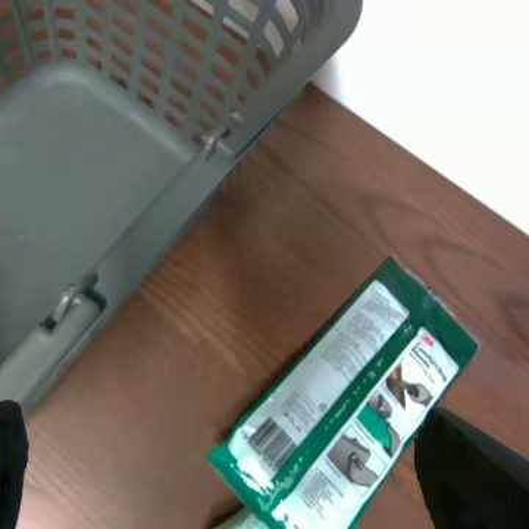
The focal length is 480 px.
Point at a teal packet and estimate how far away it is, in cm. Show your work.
Location: (309, 453)
Edge pixels: (297, 362), (400, 454)
Size in the image = √((400 - 297)² + (454 - 362)²) = 138 px
True size ≈ 13.2 cm
Depth = focal length · true size / size in the image = 480 · 13.2 / 138 = 45.9 cm
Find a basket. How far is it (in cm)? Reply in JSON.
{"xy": [3, 138], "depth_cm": 48.7}
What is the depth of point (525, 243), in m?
0.585
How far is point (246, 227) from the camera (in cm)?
52.1
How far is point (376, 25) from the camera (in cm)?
50.1
